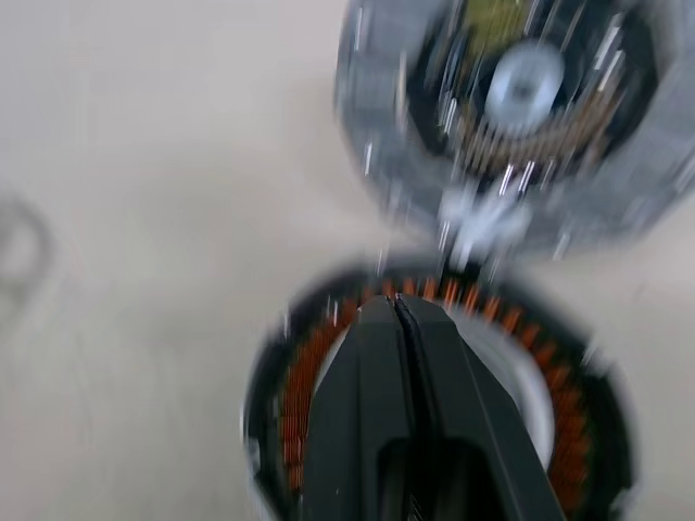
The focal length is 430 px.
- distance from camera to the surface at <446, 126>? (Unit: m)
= 0.112
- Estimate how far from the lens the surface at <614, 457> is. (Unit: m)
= 0.096
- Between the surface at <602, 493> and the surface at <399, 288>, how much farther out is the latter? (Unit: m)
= 0.034
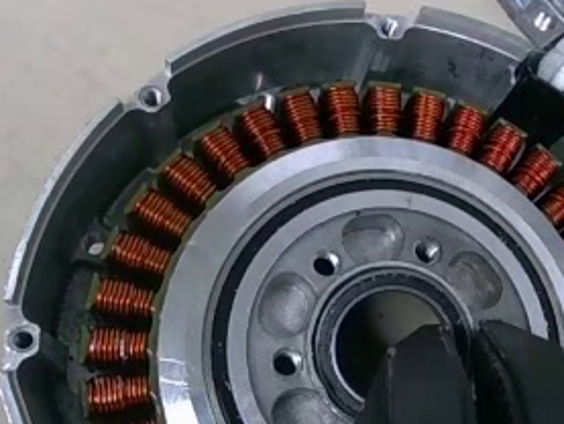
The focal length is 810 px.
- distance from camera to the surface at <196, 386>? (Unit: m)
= 0.096
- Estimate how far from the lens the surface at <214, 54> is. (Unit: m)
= 0.106
